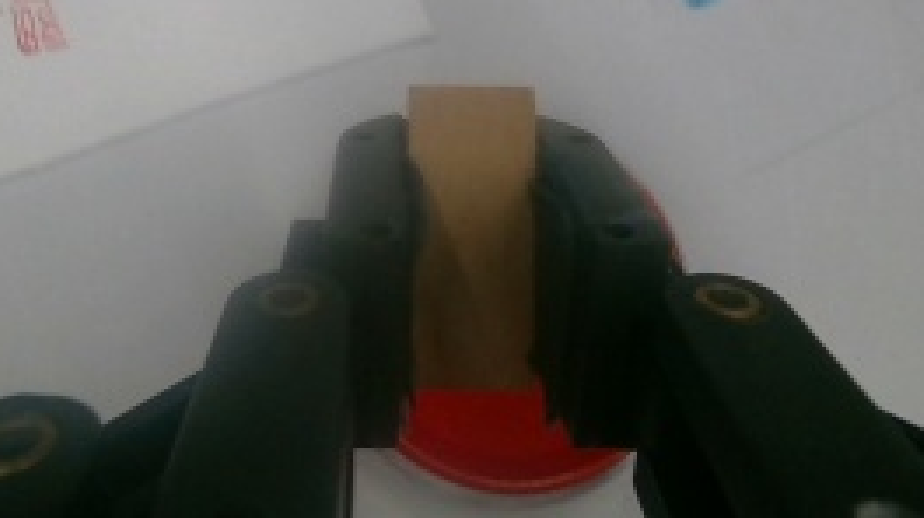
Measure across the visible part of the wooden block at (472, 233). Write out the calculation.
Actual size ≈ 3.6 cm
Edge pixels: (472, 89), (472, 386)
Apparent size = 386 - 89 = 297 px
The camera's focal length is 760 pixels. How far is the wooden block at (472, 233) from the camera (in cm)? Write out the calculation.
Depth = focal length × actual size / apparent size = 760 × 3.6 / 297 = 9.2 cm
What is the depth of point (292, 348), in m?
0.066
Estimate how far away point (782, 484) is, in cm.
5.1
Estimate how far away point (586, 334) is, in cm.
7.7
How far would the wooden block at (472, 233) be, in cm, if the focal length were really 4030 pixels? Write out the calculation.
Depth = focal length × actual size / apparent size = 4030 × 3.6 / 297 = 48.8 cm
